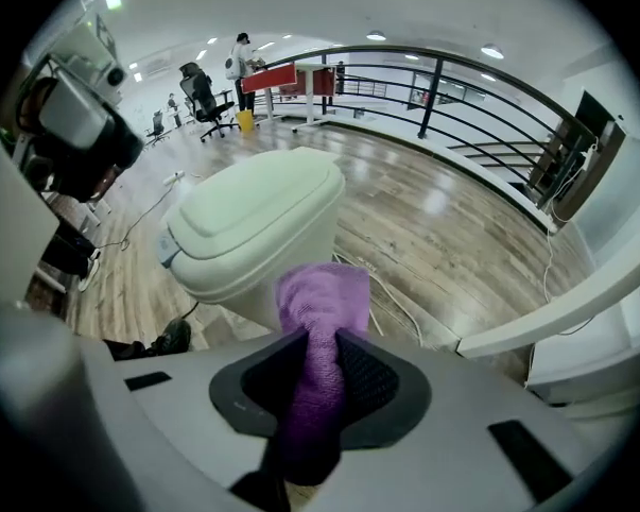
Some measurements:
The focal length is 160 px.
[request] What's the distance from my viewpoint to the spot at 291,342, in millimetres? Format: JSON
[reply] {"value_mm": 86}
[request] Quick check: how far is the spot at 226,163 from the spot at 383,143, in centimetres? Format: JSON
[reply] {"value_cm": 154.6}
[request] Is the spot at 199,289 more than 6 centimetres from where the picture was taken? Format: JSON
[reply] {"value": true}
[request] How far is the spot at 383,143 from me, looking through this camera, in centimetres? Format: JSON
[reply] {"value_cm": 137.0}
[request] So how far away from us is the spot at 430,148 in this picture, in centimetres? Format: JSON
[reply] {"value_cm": 121.5}
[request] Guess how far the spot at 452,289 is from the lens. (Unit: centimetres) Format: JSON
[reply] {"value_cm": 51.9}
